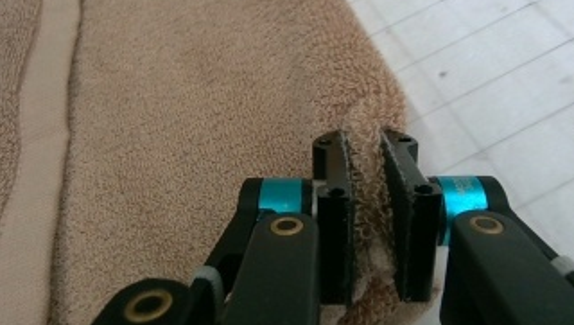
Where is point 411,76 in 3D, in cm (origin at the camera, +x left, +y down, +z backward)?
(-4.1, -2.9, -12.5)

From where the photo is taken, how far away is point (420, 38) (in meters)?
0.132

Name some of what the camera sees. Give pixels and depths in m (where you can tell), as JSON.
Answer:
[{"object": "towel", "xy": [192, 69], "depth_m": 0.154}, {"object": "smooth woven band", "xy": [38, 139]}]

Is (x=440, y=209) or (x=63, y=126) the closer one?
(x=440, y=209)

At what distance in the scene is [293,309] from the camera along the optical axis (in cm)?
5.4

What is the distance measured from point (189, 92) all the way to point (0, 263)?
76 mm

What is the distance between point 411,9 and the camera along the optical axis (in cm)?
13.8

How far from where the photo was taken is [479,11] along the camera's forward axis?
129 mm

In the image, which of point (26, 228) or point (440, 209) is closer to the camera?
point (440, 209)

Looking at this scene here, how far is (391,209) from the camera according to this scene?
88 millimetres

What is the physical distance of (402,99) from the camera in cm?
11.4

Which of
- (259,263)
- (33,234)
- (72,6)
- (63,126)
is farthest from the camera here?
(72,6)

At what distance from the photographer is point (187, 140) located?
131 millimetres

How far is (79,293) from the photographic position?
10.9 cm

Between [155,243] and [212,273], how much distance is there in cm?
4.9

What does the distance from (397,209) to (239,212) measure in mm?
34

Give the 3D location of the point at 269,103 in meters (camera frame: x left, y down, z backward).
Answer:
(0.005, -0.020, -0.131)

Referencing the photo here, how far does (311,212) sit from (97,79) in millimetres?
126
